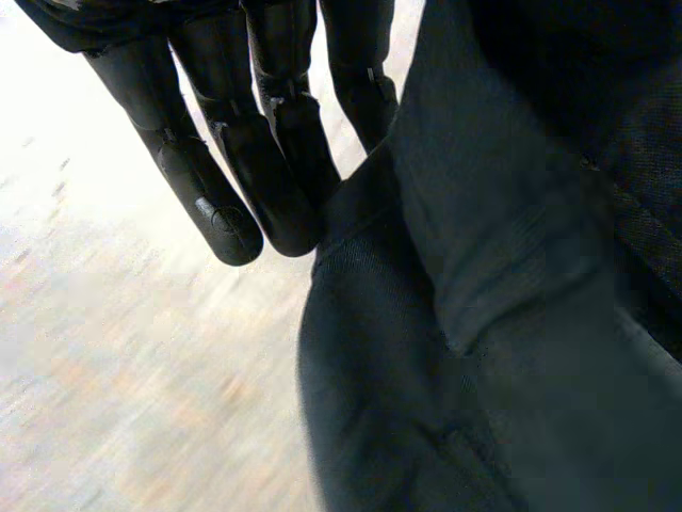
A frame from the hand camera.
**Question:** What's the range from the camera to the spot at x=327, y=91? (in mm) A rough figure will do. Return JSON.
**Answer:** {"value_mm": 666}

